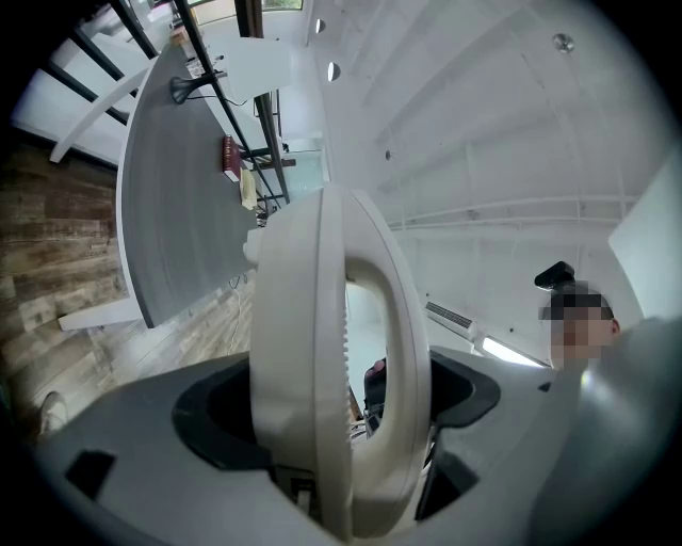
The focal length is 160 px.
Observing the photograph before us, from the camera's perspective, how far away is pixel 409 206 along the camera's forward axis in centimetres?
337.1

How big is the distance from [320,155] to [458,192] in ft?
16.63

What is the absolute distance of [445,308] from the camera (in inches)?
81.00

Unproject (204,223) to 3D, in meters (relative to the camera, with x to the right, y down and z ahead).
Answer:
(-0.485, -0.170, 0.461)

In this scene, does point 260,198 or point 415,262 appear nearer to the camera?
point 260,198

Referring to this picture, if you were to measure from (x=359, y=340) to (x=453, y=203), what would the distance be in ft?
13.05

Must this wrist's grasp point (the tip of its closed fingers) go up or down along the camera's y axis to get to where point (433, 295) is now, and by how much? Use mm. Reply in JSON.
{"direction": "down", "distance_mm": 459}

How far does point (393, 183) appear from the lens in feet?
12.39

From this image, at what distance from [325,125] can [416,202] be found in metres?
3.49

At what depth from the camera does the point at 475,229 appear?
6.213 ft

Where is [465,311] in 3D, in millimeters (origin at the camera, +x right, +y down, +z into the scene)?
(2076, 683, 2266)

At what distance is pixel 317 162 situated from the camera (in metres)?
5.35

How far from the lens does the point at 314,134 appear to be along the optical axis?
3.92 m

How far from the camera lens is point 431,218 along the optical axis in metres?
2.77

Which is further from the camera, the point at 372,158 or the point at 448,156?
the point at 372,158

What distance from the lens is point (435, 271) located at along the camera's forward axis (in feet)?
9.57

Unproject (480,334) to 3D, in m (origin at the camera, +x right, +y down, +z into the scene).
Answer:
(1.866, 0.849, 1.686)

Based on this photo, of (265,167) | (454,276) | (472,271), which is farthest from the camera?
(265,167)

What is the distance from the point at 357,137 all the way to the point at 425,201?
3.06m

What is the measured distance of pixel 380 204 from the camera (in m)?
4.56

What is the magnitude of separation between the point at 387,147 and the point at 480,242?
3.46m

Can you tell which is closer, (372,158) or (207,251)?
(207,251)

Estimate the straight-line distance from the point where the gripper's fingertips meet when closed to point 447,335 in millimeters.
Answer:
2555

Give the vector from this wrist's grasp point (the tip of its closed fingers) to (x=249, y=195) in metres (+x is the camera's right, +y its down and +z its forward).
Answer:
(-0.617, -0.560, 0.834)

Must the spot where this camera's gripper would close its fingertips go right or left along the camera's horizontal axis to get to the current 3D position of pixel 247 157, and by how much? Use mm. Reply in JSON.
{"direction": "left", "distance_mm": 779}

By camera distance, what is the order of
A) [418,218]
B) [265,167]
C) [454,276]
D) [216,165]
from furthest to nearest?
[265,167]
[418,218]
[454,276]
[216,165]

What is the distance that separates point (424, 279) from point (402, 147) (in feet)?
10.25
